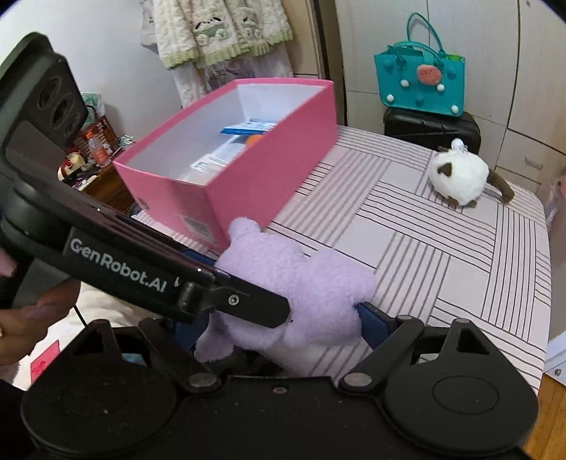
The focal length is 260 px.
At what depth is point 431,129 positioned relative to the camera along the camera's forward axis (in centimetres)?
69.5

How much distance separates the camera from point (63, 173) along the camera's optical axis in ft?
2.803

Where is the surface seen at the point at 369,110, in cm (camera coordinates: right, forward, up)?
(39.0, 97.7, 57.6)

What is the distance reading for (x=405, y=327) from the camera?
8.7cm

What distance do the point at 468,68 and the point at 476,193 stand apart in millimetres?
795

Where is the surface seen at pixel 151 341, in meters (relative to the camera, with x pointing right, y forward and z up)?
(-0.039, 0.071, -0.030)

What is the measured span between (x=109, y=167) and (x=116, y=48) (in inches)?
28.79

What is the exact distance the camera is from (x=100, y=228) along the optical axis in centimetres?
6.8

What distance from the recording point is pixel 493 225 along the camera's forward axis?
0.857 feet

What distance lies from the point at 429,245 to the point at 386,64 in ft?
2.322

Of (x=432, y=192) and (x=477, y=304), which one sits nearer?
(x=477, y=304)

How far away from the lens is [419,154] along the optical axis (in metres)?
0.373

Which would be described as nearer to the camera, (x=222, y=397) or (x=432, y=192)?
(x=222, y=397)

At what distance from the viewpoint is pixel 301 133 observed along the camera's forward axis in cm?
31.6

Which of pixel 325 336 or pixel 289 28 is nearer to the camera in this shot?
pixel 325 336

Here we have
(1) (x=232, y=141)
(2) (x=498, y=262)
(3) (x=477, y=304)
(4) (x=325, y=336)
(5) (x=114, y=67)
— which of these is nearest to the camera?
(4) (x=325, y=336)

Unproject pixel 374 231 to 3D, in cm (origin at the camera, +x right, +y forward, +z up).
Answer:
(11.2, 29.2, 1.5)

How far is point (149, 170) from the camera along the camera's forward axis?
361mm

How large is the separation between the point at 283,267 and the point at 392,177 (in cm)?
27.8

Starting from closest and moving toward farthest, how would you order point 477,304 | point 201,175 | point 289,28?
point 477,304 → point 201,175 → point 289,28

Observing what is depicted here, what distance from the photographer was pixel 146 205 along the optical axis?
0.336 meters

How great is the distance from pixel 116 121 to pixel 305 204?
1.377 meters
